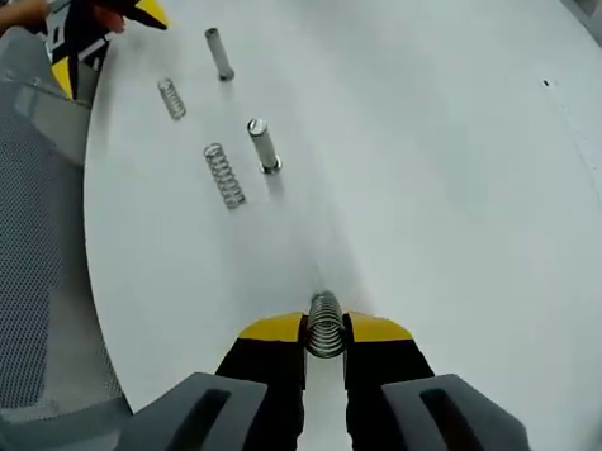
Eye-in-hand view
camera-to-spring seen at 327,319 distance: 116 millimetres.
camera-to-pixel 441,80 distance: 211 millimetres.
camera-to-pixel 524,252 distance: 172 millimetres.
